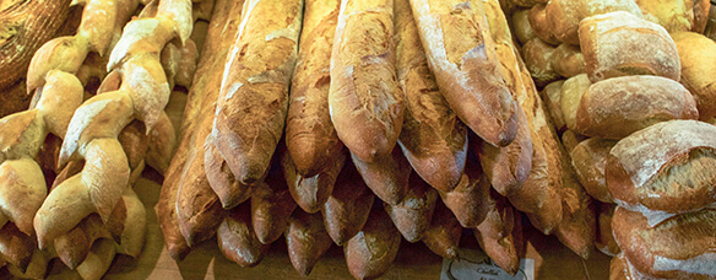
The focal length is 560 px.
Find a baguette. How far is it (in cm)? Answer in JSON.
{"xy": [198, 194], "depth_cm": 59.6}
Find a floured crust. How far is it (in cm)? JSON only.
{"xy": [632, 106], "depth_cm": 59.6}
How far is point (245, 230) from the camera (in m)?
0.626
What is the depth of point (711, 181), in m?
0.516
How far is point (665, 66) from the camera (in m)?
0.630
